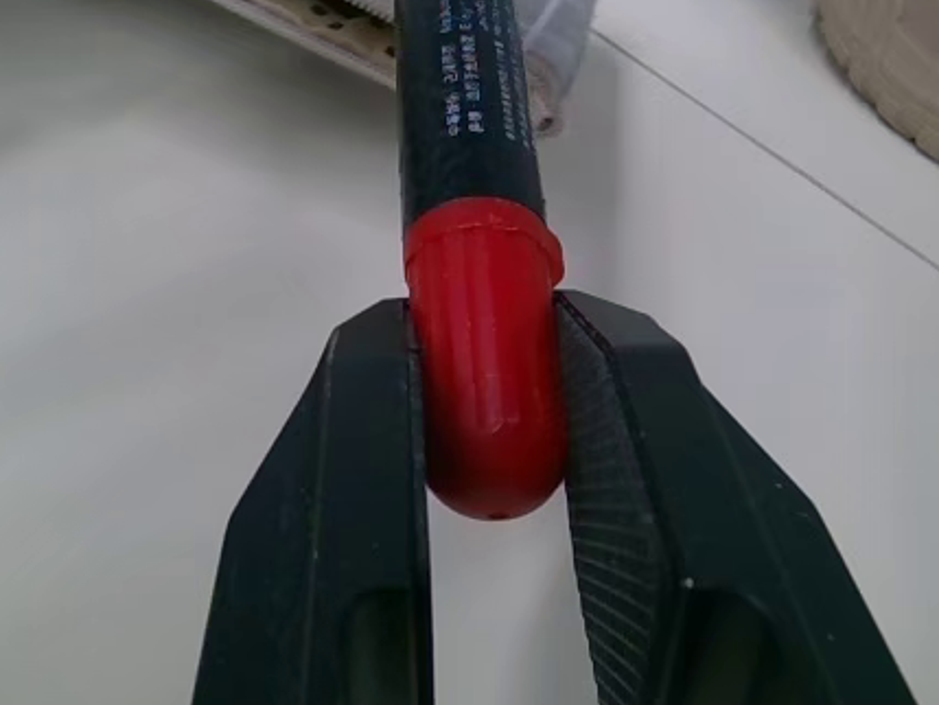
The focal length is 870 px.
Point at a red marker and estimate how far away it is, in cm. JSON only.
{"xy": [484, 266], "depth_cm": 9.5}
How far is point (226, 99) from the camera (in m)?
0.221
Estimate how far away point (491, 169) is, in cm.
10.5
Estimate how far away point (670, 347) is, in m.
0.079
